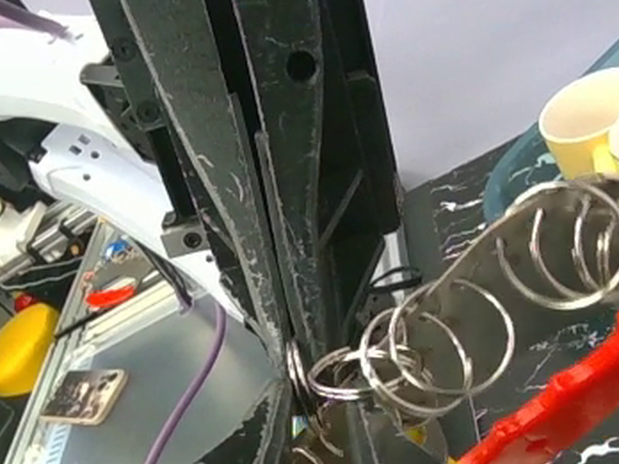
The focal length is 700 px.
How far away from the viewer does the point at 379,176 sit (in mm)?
209

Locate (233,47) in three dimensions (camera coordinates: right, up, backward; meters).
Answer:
(-0.019, 0.046, -0.181)

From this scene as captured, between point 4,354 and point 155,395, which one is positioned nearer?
point 155,395

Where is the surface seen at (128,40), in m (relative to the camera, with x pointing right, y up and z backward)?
(-0.048, 0.051, -0.193)

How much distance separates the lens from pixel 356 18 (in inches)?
7.81

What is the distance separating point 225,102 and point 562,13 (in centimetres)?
63.7

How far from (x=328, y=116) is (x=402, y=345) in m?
0.080

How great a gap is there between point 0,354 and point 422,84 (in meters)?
2.178

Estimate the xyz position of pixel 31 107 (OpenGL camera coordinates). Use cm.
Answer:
(-17.0, 7.5, -43.8)

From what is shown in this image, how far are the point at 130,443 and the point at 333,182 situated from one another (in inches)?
25.06

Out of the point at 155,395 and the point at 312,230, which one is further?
the point at 155,395

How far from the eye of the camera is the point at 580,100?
0.530 meters

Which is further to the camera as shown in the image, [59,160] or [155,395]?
[155,395]

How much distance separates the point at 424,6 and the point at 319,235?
607mm

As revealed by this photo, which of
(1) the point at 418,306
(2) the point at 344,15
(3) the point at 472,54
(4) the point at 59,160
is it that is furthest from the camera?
(3) the point at 472,54

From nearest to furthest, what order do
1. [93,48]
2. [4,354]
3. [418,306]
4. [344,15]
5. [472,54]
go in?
[418,306], [344,15], [93,48], [472,54], [4,354]

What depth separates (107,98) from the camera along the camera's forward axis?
1.186 feet

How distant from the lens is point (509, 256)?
0.126m

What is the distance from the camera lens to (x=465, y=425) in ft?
1.671

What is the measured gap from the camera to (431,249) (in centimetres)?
68.1

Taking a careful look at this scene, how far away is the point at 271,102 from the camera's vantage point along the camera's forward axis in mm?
172

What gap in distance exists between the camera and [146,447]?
28.45 inches

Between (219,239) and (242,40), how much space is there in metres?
0.061
